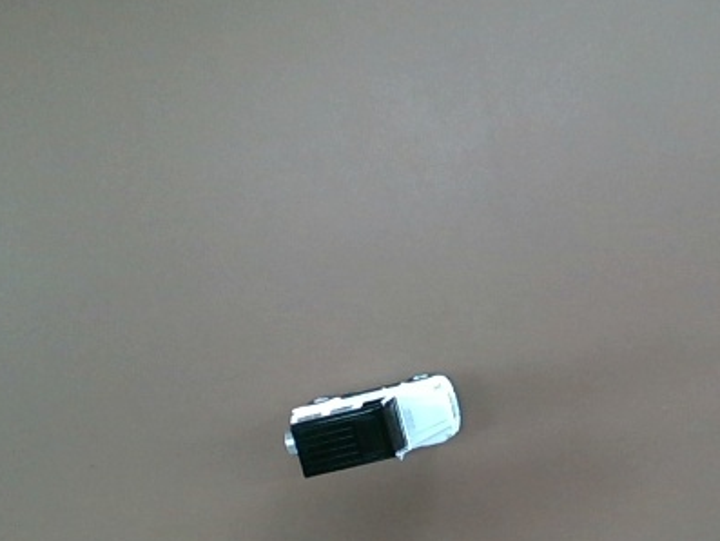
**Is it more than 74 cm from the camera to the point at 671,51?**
no

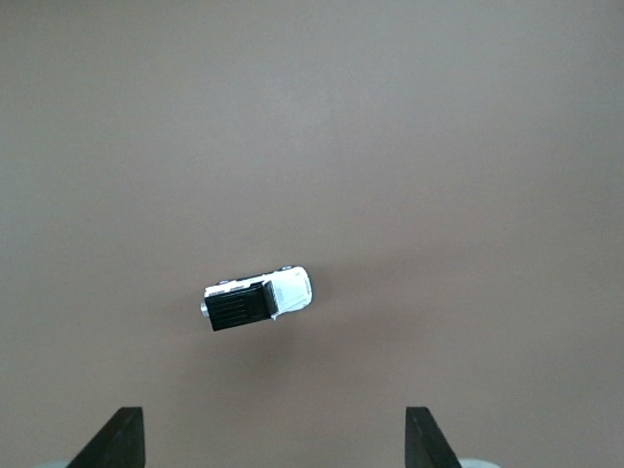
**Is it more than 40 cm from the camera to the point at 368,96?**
yes

